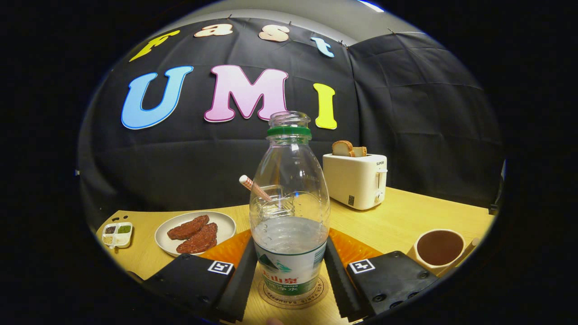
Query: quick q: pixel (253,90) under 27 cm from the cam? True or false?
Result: false
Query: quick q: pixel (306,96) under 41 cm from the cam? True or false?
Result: false
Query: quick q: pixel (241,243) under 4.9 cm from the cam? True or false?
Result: false
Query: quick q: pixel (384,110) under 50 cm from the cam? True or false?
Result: false
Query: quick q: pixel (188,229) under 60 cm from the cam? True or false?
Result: true
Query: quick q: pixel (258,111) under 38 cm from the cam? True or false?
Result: false
